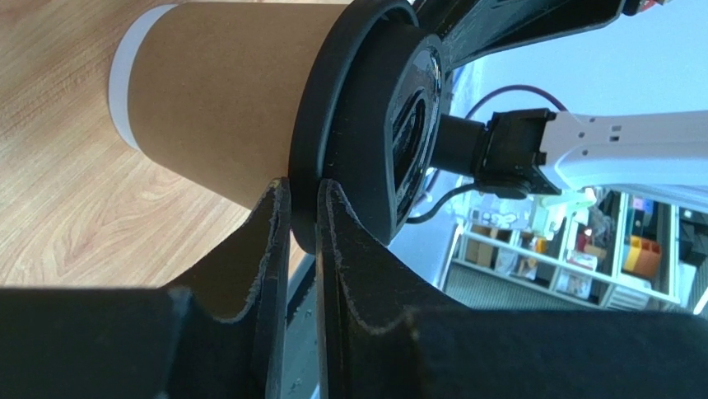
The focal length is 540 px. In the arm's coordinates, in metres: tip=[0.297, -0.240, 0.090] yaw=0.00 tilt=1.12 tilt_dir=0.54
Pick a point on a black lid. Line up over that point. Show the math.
Black lid: pixel (362, 115)
Where the gripper would land: (227, 172)
Error right in the image ≈ 0.014 m
Error up in the image ≈ 0.021 m
Image right, in the arm's axes = (cos(yaw), sin(yaw)) = (cos(0.00), sin(0.00)) = (1.000, 0.000)
Image up, in the arm's axes = (-sin(yaw), cos(yaw)) = (0.000, 1.000)
Move = error right · image right + error up · image up = 0.014 · (1.000, 0.000) + 0.021 · (0.000, 1.000) = (0.014, 0.021) m
Target = tip + move = (0.297, -0.240) + (0.014, 0.021) = (0.311, -0.219) m
Length of the move = √(0.014² + 0.021²) = 0.025 m
Lined up to begin with (within 0.02 m)? 0.025 ≥ 0.02, so no
